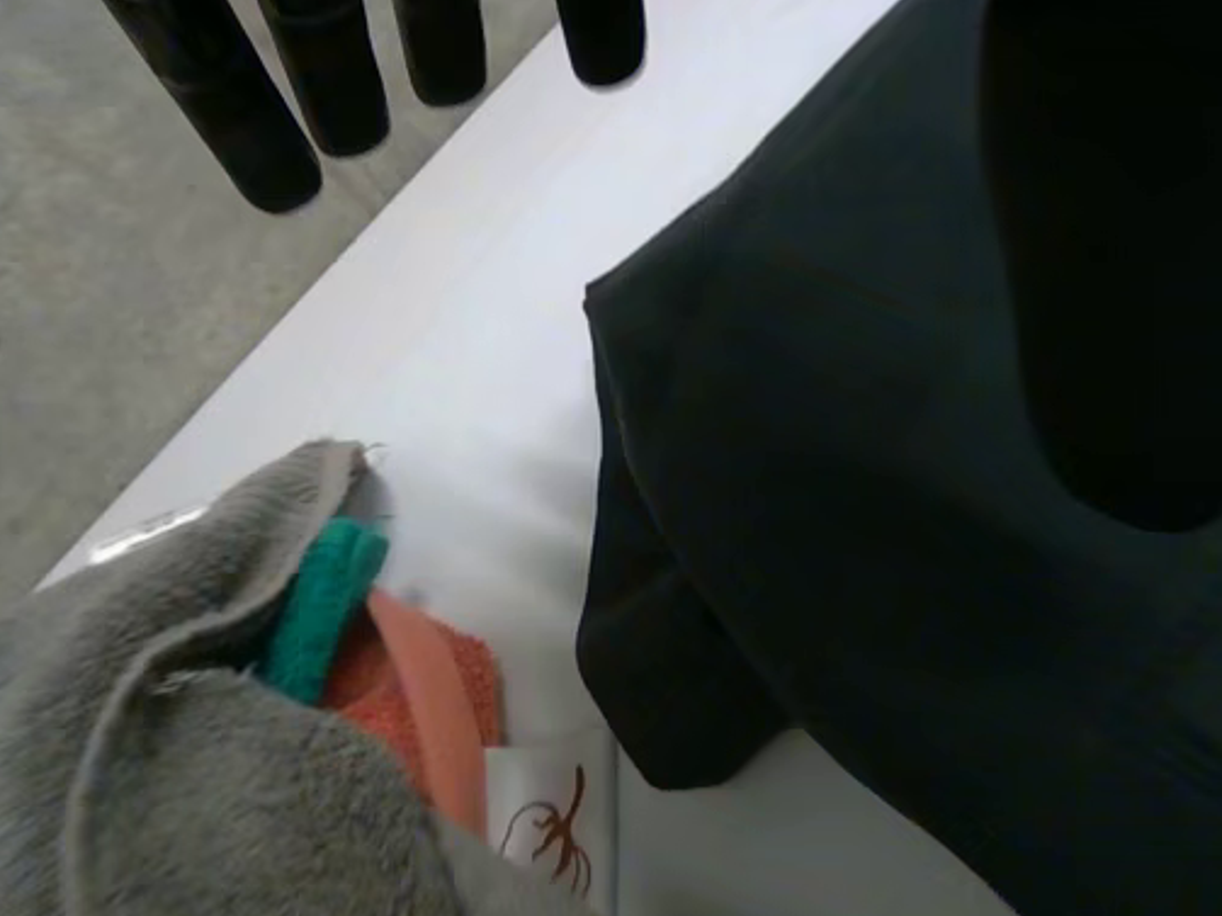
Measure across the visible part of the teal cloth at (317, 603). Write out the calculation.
Actual span ≈ 1.9 cm
Edge pixels: (290, 591), (354, 621)
Span in the image = √((354 - 290)² + (621 - 591)²) = 71 px
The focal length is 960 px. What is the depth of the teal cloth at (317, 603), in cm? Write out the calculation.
Distance = focal length × actual span / span in the image = 960 × 1.9 / 71 = 25.7 cm
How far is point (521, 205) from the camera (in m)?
0.517
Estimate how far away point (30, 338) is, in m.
0.504
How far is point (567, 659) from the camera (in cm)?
29.9
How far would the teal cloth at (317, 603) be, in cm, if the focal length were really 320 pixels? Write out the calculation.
Distance = focal length × actual span / span in the image = 320 × 1.9 / 71 = 8.6 cm
